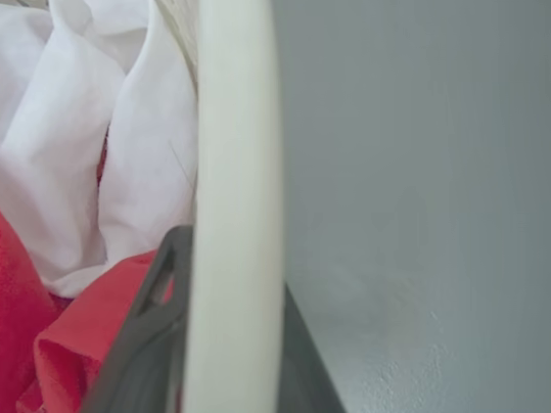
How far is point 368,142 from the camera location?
19.7 cm

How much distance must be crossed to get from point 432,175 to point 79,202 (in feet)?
0.417

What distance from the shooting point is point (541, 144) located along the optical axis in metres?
0.192

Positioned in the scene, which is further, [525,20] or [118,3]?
[525,20]

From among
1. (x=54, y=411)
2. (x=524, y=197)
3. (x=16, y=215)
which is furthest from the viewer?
(x=524, y=197)

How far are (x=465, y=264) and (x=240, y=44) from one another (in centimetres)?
15.2

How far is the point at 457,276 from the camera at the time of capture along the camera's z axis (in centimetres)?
18.9

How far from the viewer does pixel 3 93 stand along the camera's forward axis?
142 mm

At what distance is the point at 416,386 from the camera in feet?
0.612

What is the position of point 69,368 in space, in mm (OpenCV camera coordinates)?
(-54, 42, 124)

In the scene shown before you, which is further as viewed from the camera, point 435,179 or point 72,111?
point 435,179

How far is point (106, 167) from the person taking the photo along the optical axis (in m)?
0.147

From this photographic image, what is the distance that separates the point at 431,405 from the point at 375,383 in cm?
2.1

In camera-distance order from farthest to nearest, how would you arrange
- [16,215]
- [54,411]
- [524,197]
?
[524,197], [16,215], [54,411]

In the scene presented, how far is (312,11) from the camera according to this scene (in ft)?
0.666

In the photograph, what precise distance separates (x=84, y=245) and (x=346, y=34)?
5.01 inches

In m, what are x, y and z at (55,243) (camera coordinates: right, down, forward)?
(-0.070, 0.012, 0.152)

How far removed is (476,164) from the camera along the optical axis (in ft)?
0.632

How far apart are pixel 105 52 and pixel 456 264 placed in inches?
5.53

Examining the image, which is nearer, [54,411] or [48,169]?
[54,411]

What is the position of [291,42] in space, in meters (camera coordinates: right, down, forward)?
(0.006, -0.065, 0.202)

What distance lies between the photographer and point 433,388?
18.6 cm

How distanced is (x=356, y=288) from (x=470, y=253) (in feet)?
0.142
